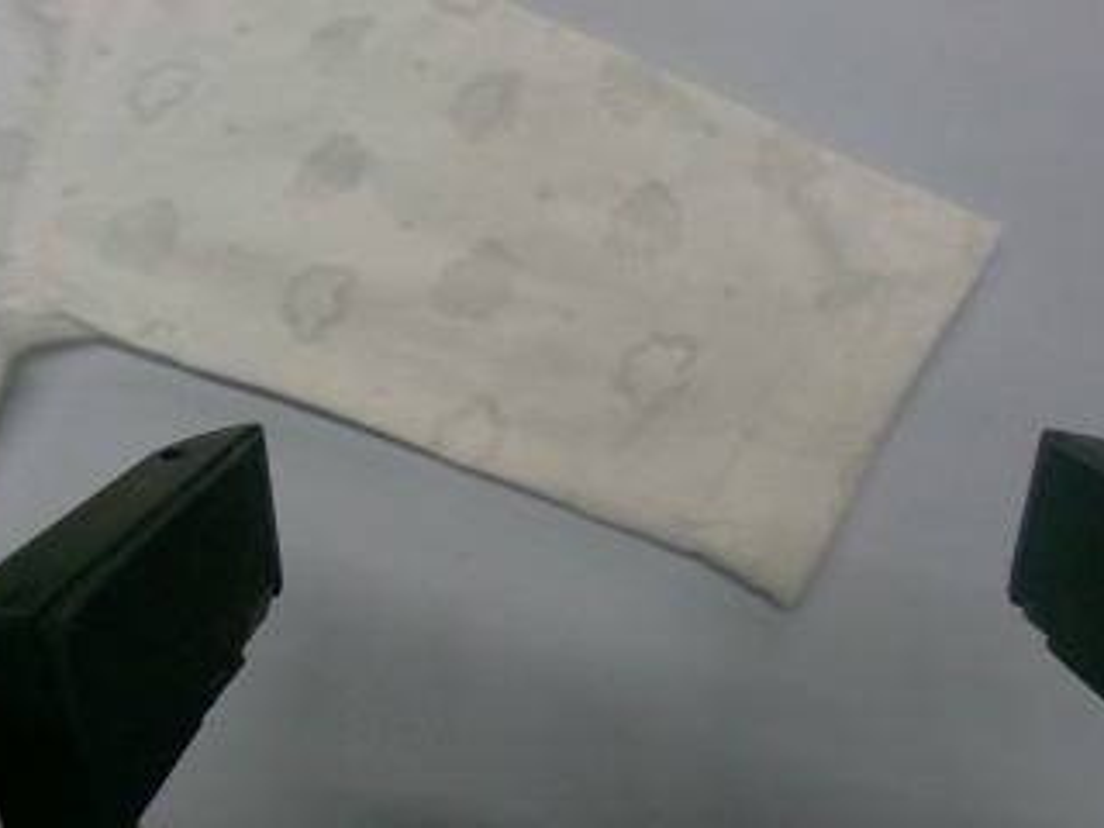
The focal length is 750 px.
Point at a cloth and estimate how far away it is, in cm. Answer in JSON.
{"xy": [388, 205], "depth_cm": 15.9}
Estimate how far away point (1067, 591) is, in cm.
8.4
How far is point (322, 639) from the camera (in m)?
0.14
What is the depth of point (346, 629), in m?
0.14
